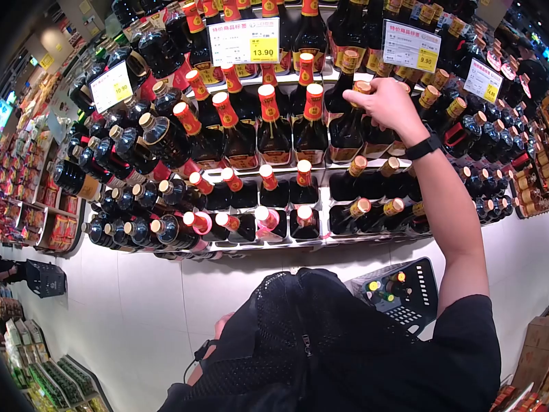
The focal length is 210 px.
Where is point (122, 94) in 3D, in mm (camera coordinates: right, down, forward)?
(-409, -295, 396)

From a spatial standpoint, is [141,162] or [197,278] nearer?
[141,162]

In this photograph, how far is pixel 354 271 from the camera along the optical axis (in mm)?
1358

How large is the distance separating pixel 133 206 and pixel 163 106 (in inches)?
13.06

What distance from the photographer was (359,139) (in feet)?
1.535

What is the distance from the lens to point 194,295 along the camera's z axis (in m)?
1.496

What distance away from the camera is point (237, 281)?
1.445m

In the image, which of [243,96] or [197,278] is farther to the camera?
[197,278]

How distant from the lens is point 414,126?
0.843 ft

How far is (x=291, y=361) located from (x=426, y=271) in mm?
1144

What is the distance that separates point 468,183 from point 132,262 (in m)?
2.379

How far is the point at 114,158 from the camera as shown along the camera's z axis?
0.478m

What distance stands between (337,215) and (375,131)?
0.790ft

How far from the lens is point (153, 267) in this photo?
1.603 m

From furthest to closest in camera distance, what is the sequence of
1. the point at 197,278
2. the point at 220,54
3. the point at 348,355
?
the point at 197,278 > the point at 220,54 > the point at 348,355

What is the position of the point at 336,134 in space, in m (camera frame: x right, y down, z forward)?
(0.143, -0.171, 0.469)

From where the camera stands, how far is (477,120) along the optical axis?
1.036 feet

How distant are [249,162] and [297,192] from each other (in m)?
0.167

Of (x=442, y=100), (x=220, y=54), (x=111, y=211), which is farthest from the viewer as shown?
(x=111, y=211)

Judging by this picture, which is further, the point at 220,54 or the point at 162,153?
the point at 162,153

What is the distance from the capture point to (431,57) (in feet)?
0.956

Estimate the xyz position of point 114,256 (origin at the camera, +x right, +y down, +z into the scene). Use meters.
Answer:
(-1.677, 0.494, 1.706)

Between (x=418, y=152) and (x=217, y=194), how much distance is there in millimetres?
534
